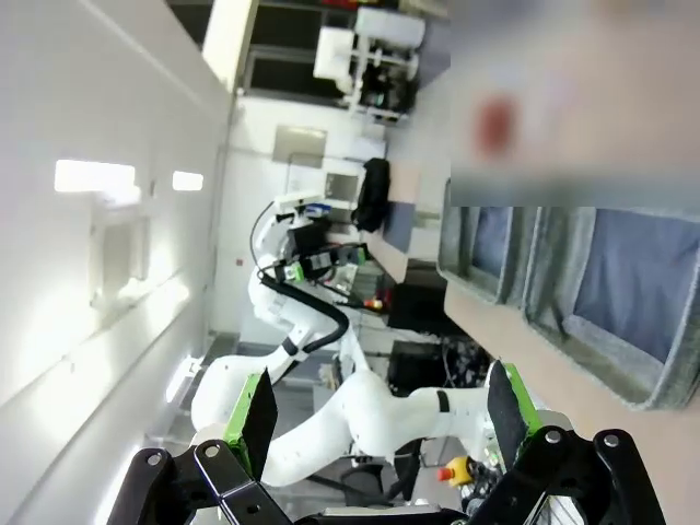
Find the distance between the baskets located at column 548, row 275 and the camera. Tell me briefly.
Roughly 0.53 m from the viewpoint.
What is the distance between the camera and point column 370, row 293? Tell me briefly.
It's roughly 2.27 m from the lens.
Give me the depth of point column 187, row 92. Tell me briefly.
Around 3.46 m.
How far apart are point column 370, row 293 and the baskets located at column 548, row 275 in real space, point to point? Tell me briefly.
Approximately 1.75 m.
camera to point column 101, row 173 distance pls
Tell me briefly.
Looks like 2.23 m.
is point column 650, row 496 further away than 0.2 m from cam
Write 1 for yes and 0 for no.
0
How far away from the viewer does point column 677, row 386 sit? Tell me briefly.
Depth: 0.27 m.
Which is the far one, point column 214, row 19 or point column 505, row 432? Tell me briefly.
That's point column 214, row 19.
